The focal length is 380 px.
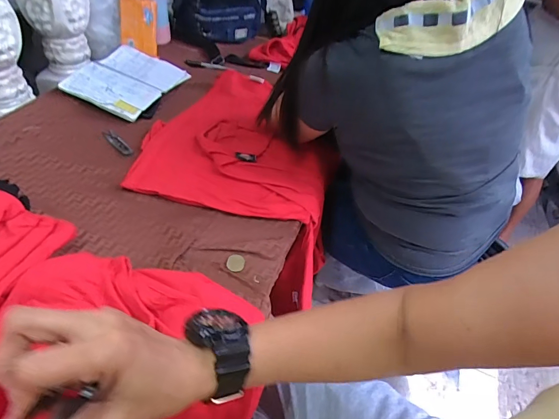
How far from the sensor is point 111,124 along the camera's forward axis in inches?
30.89

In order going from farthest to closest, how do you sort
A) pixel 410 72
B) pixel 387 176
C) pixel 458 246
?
pixel 458 246 → pixel 387 176 → pixel 410 72

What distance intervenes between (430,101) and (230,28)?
0.74 meters

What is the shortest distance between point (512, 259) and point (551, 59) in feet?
3.64

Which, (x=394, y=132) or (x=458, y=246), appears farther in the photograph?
(x=458, y=246)

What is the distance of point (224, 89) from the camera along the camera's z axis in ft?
3.04

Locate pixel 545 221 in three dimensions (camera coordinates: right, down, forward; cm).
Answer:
(128.1, 5.8, 180.8)

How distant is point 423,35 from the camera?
0.53 metres

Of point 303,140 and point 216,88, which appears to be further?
point 216,88

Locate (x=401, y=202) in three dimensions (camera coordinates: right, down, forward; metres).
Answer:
(0.211, -0.011, 0.650)

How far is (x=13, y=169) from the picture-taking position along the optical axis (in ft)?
2.12

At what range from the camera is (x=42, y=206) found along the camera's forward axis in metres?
0.59

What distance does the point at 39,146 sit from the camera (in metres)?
0.70

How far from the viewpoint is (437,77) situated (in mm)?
542

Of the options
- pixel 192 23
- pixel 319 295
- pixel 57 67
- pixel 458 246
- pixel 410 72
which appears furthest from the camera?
pixel 319 295

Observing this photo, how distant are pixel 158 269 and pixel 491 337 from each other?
0.41 m

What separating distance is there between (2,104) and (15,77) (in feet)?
0.20

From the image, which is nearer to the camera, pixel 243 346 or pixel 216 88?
pixel 243 346

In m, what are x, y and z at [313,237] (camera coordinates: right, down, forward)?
(0.065, 0.054, 0.720)

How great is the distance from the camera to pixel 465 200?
621 millimetres

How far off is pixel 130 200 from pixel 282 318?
0.41 meters

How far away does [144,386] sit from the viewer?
0.770 ft

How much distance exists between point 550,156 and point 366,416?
115.2 centimetres
